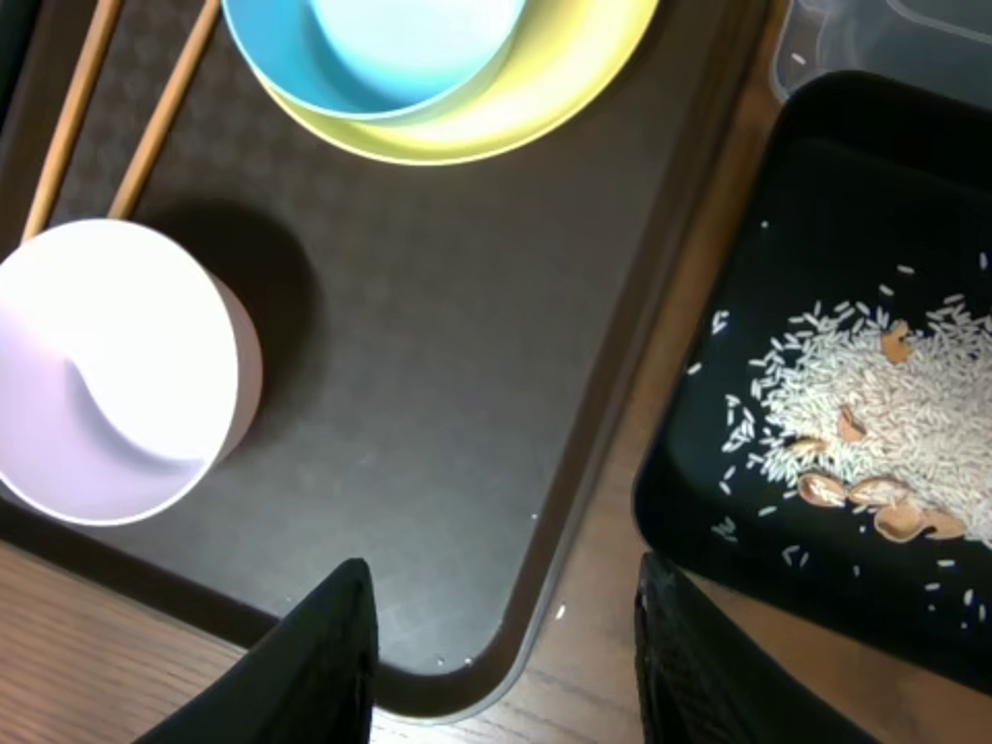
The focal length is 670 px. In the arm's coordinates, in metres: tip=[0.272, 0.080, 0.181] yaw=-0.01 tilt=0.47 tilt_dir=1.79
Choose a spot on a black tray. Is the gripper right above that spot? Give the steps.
Black tray: pixel (908, 178)
Where the gripper would land: (547, 465)
Gap right in the image ~ 0.145 m
Gap up in the image ~ 0.116 m
Image right, in the arm's axes = (cos(yaw), sin(yaw)) = (cos(-0.01), sin(-0.01)) = (1.000, -0.010)
Image up, in the arm's axes = (-sin(yaw), cos(yaw)) = (0.010, 1.000)
Move = gap right * image right + gap up * image up = 0.145 * (1.000, -0.010) + 0.116 * (0.010, 1.000) = (0.146, 0.115) m
Goal = tip + move = (0.272, 0.080) + (0.146, 0.115) = (0.418, 0.195) m
Distance to move = sqrt(0.146**2 + 0.115**2) = 0.186 m
Lined up (within 0.02 m)? 0.186 >= 0.02, so no
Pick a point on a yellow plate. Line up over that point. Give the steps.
Yellow plate: pixel (577, 34)
Where the gripper would land: (547, 465)
Gap right in the image ~ 0.012 m
Gap up in the image ~ 0.179 m
Image right, in the arm's axes = (cos(yaw), sin(yaw)) = (cos(-0.01), sin(-0.01)) = (1.000, -0.010)
Image up, in the arm's axes = (-sin(yaw), cos(yaw)) = (0.010, 1.000)
Move = gap right * image right + gap up * image up = 0.012 * (1.000, -0.010) + 0.179 * (0.010, 1.000) = (0.014, 0.179) m
Goal = tip + move = (0.272, 0.080) + (0.014, 0.179) = (0.286, 0.259) m
Distance to move = sqrt(0.014**2 + 0.179**2) = 0.180 m
Lined up to begin with (within 0.02 m)? 0.180 >= 0.02, so no
